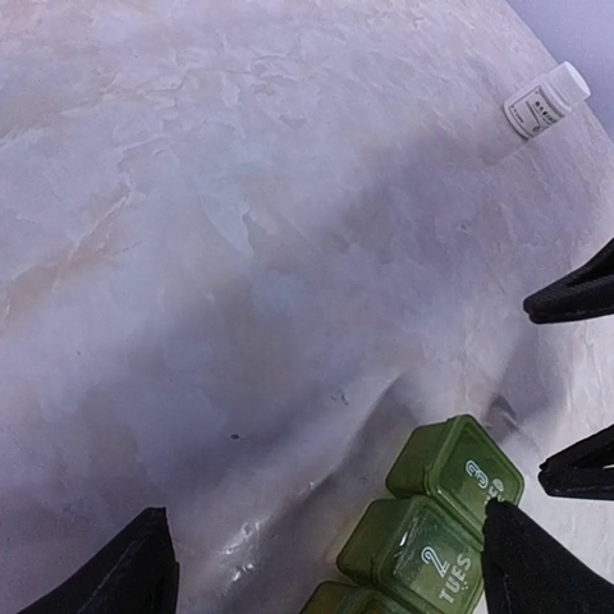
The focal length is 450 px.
**So how far away from us is the white bottle in this picture?**
I'd estimate 26 cm.

**Does the end effector have to travel left to line up with the white bottle?**
nope

